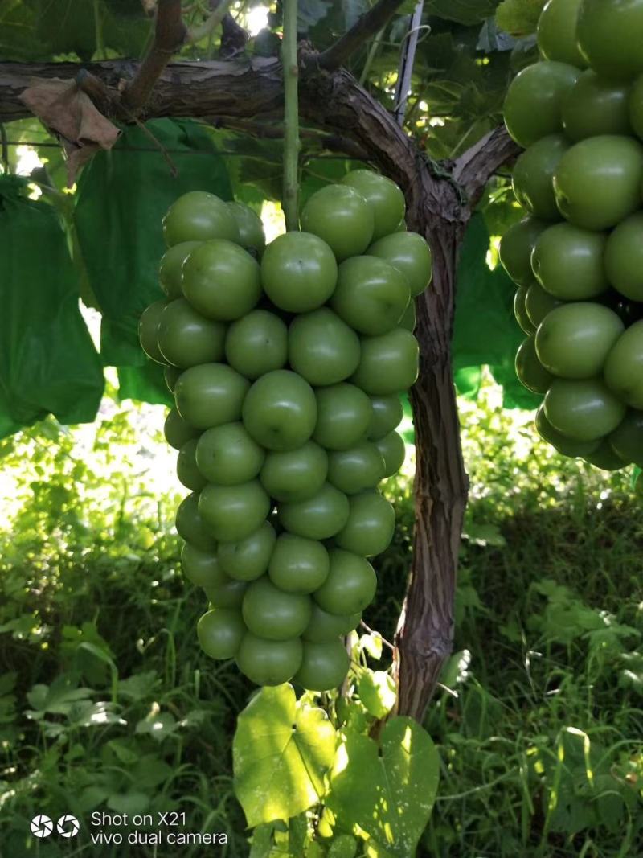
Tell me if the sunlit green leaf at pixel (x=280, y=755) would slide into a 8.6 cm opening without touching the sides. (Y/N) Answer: Y
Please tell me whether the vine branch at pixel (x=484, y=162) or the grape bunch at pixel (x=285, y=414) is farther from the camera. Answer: Ranking the vine branch at pixel (x=484, y=162) and the grape bunch at pixel (x=285, y=414) by depth, the farther comes out as the vine branch.
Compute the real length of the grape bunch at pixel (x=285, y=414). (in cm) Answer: Lengthwise, the grape bunch at pixel (x=285, y=414) comes in at around 20.0 cm.
